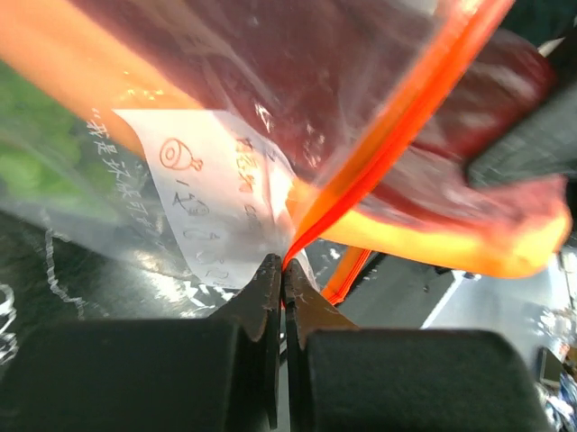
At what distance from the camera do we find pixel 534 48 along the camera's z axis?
0.10 metres

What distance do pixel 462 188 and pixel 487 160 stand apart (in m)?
0.01

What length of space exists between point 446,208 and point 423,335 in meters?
0.10

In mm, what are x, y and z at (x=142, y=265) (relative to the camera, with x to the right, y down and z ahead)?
(-102, 32, 244)

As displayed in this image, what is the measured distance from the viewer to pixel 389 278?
40.5 cm

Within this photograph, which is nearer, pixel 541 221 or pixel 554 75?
pixel 554 75

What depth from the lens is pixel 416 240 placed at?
132mm

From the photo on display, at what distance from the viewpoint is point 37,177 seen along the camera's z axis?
8.00 inches

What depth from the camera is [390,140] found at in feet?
0.34

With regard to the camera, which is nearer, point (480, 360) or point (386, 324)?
point (480, 360)

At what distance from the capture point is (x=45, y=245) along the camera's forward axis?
0.687 feet

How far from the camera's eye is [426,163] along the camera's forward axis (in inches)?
4.82

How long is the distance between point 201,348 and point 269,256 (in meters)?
0.10

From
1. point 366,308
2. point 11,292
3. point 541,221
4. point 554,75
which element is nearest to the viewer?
point 554,75

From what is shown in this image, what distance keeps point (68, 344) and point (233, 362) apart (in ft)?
0.06

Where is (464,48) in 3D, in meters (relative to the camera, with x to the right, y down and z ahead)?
(0.045, -0.044, 0.089)

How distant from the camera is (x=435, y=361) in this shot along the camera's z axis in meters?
0.03
